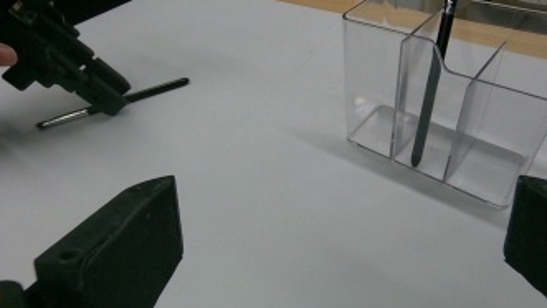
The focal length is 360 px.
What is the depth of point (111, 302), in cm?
6.2
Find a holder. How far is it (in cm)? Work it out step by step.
Pixel: (518, 50)
Edges: (410, 171), (481, 1)
Size in the image = √((481 - 410)² + (171 - 1)²) = 184 px
Physical size ≈ 11.7 cm
Depth = focal length × physical size / size in the image = 360 × 11.7 / 184 = 22.9 cm
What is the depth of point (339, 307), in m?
0.196
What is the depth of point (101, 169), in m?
0.292
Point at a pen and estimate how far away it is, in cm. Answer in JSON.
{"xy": [428, 88], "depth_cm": 20.7}
